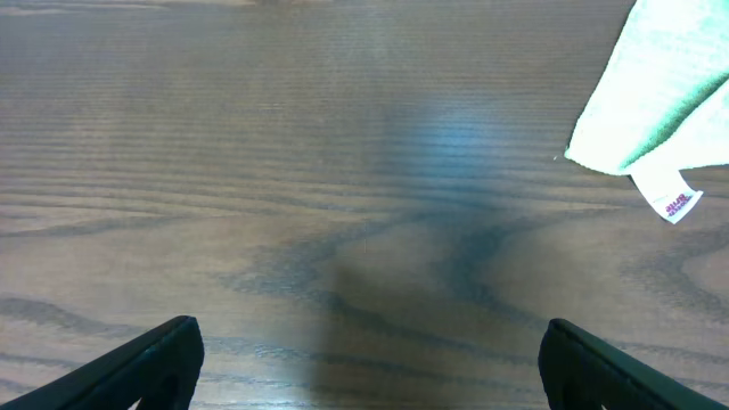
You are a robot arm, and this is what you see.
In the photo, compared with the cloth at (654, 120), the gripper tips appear lower.
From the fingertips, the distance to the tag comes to 8.4 inches.
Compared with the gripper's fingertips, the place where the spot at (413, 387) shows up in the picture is lower.
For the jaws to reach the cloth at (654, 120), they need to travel 7.1 inches right, 0.8 inches up and 6.3 inches forward.
